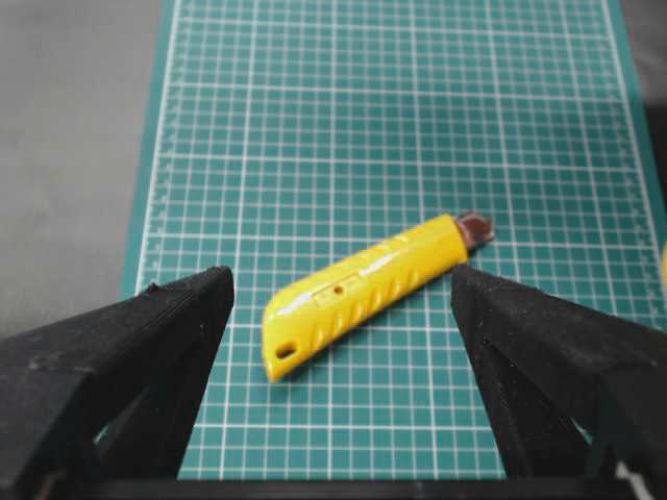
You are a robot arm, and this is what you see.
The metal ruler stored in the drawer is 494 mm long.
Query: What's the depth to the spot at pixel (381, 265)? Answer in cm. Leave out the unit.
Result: 32.6
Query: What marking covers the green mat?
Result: The green mat is covered with a grid of pale lines.
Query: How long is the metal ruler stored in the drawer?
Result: The metal ruler is 494 mm long.
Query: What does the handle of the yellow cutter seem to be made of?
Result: The handle seems to be made of plastic.
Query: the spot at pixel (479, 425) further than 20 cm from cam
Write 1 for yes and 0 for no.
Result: 1
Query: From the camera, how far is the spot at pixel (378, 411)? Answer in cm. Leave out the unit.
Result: 31.9
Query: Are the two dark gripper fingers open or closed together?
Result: Open, with a gap between them
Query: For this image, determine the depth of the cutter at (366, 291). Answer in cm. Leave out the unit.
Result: 32.3
